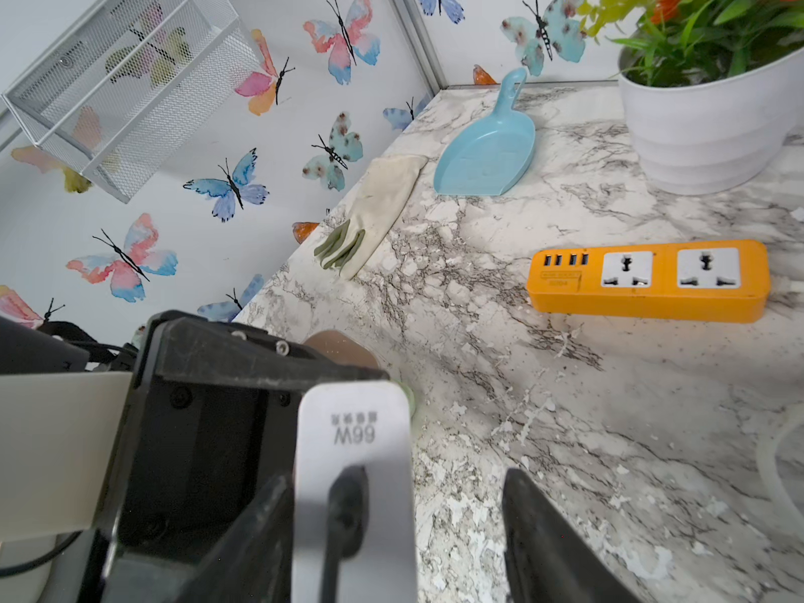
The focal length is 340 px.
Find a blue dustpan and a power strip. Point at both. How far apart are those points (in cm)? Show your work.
Blue dustpan: pixel (484, 162), depth ≈ 49.5 cm
Power strip: pixel (682, 281), depth ≈ 25.3 cm
Difference across the image ≈ 19.3 cm
Depth difference = 49.5 − 25.3 = 24.2 cm
Straight-line distance = √(difference across the image² + depth difference²) = √(19.3² + 24.2²) = 31.0 cm
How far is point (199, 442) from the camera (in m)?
0.116
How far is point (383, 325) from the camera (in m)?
0.434
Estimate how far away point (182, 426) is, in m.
0.113
